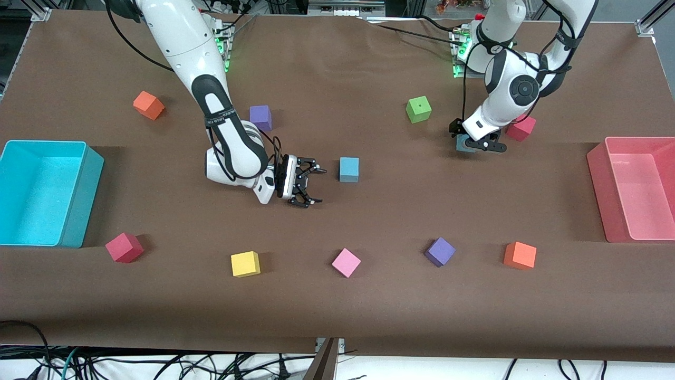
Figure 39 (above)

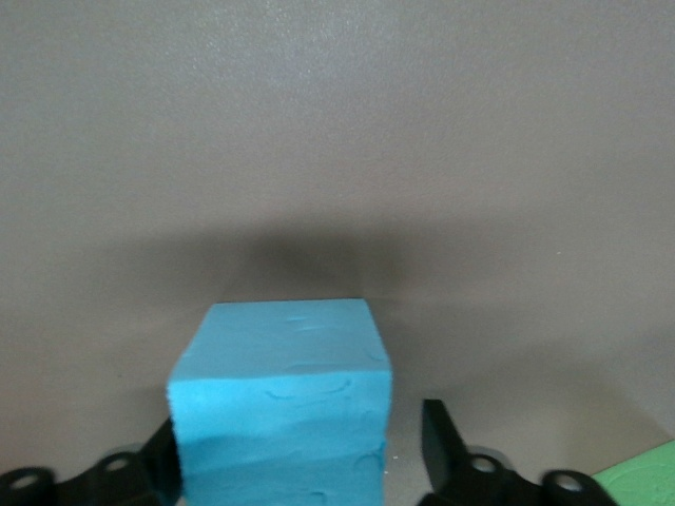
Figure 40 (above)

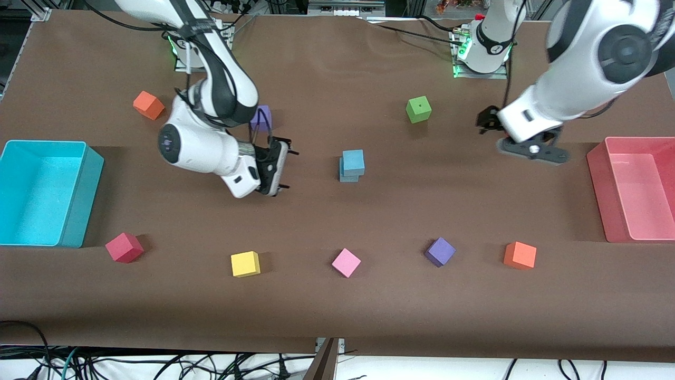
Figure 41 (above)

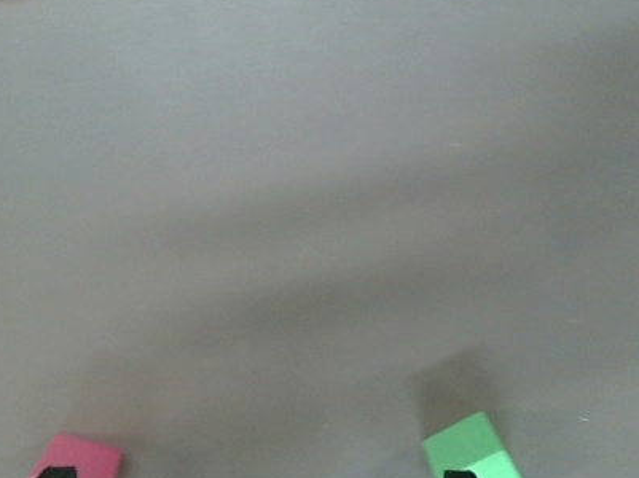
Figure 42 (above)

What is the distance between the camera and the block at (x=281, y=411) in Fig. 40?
Roughly 107 millimeters.
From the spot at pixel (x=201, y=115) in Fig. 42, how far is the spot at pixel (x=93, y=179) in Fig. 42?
Roughly 98 millimeters.
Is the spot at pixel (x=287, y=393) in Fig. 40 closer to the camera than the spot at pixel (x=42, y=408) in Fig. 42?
Yes.
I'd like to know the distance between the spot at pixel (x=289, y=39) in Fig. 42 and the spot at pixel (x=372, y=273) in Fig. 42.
Roughly 193 millimeters.
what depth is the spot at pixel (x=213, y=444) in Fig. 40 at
Roughly 109 millimeters.
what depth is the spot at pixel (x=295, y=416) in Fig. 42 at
Roughly 538 millimeters.
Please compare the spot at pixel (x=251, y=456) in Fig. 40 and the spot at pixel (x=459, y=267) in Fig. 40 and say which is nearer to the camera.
The spot at pixel (x=251, y=456) in Fig. 40.
